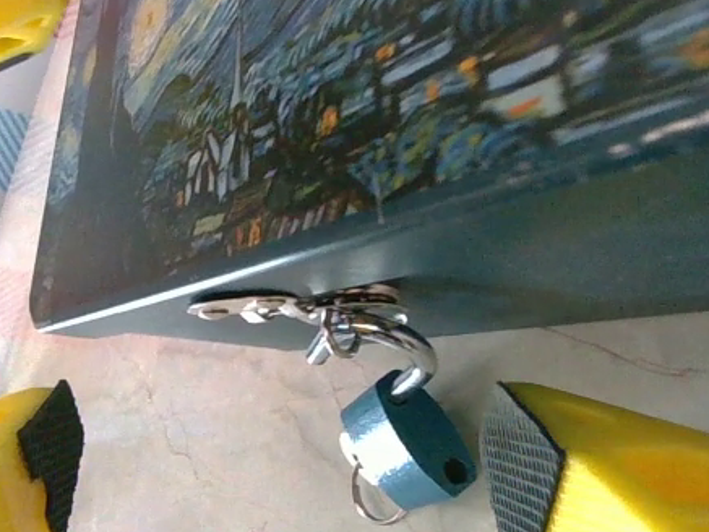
Moving forward 2 centimeters, would the gripper's fingertips go farther than the hasp at pixel x=299, y=310? Write 1 for yes and 0 for no.
Answer:
1
moving the small blue padlock at pixel x=404, y=445 right: does that increase its distance from the gripper? Write 1 for yes and 0 for no.
Answer:
1
The hasp at pixel x=299, y=310 stays where it is. Does the small blue padlock at pixel x=404, y=445 need to move up or down in the image to get there?
Answer:
Up.
